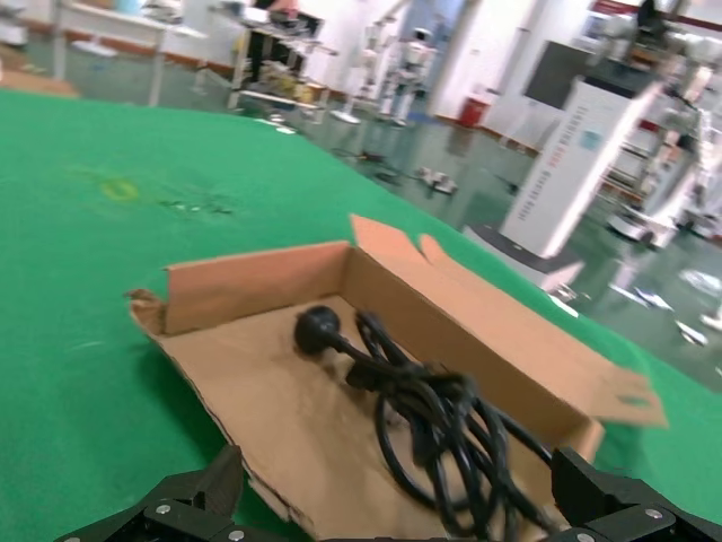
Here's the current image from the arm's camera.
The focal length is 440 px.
Q1. does the camera sit more than 0.1 metres from the point at (291, 461)
A1. yes

Q2. The point at (203, 243) is how far from the camera?
A2. around 0.4 metres

Q3. What's the distance to the point at (503, 168) from the camera position?
A3. around 5.8 metres

Q4. What's nearer the camera in this picture, the point at (253, 147) or the point at (376, 28)?
A4. the point at (253, 147)

Q5. What distance separates the point at (556, 50) from the camera?
A5. around 6.1 metres

Q6. need distance the point at (376, 28) to the point at (282, 85)
A6. around 1.6 metres

Q7. what depth is the point at (282, 85) at
A7. around 4.5 metres

Q8. I need the actual distance from the point at (203, 243) to the point at (503, 168), not the on-screen one.
A8. around 5.9 metres

